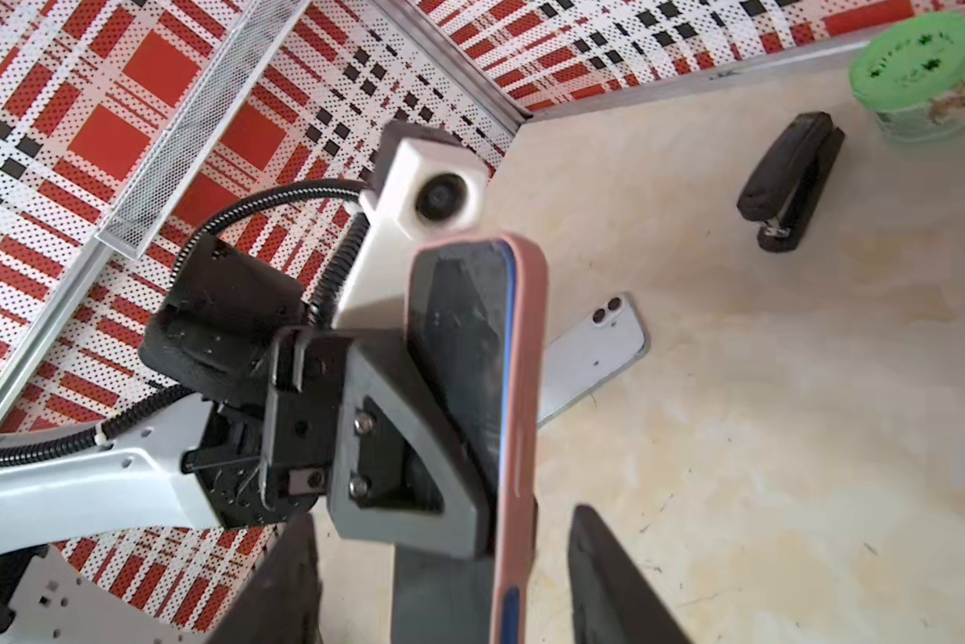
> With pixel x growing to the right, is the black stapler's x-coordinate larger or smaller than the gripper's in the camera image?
Larger
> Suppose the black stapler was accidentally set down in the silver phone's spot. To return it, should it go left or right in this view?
Right
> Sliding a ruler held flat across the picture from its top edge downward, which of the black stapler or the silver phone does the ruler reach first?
The black stapler
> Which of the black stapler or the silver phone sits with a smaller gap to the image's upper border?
The black stapler
